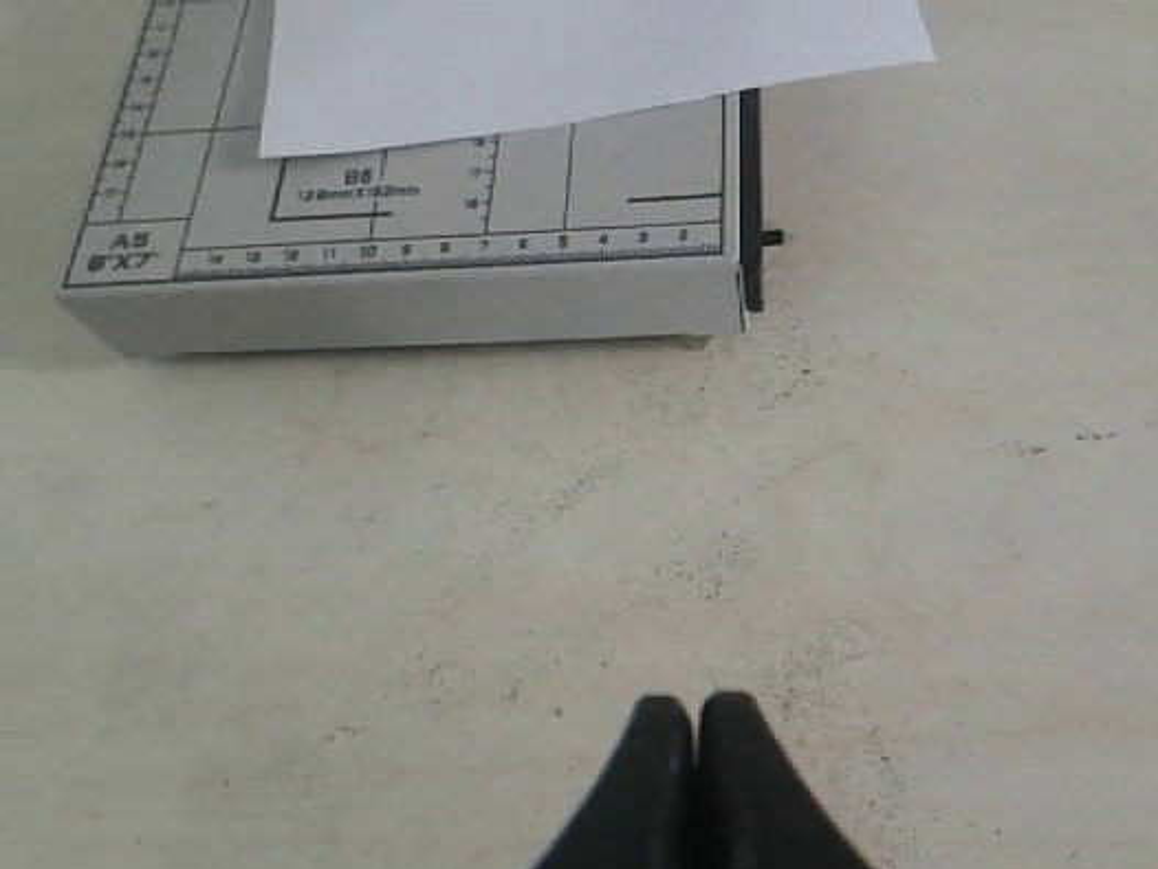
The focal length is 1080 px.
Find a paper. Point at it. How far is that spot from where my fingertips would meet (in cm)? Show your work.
Where the fingertips would meet: at (695, 769), depth: about 12.0 cm
Paper: at (368, 75), depth: about 30.4 cm
Forward = object depth - fingertip depth = 30.4 - 12.0 = 18.4 cm
Right of the fingertips: about -9.2 cm
Down from the fingertips: about -14.5 cm
Total distance = sqrt(forward^2 + right^2 + down^2) = sqrt(18.4^2 + (-9.2)^2 + (-14.5)^2) = 25.2 cm
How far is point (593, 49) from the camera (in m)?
0.300
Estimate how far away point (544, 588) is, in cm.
27.4
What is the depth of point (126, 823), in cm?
26.2
